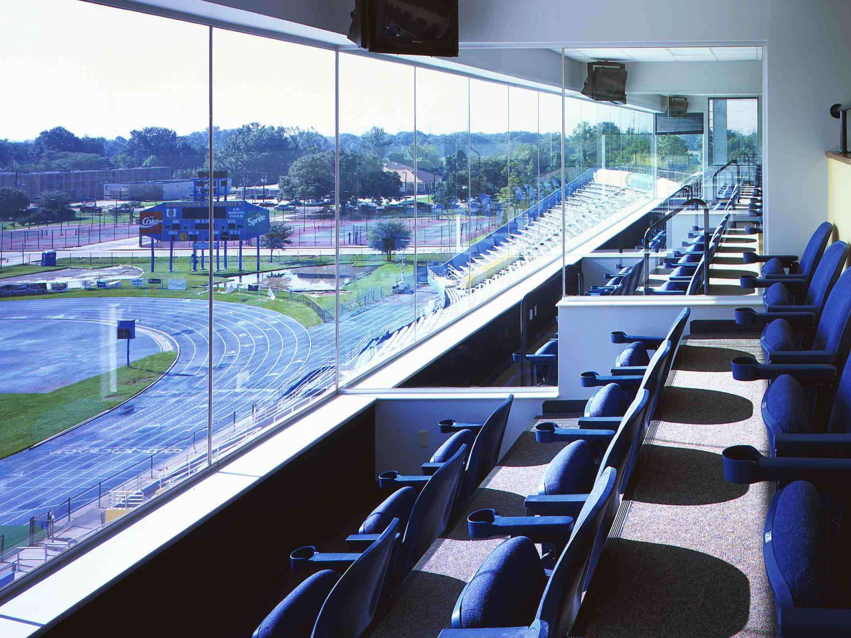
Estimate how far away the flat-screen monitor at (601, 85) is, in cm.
569.5
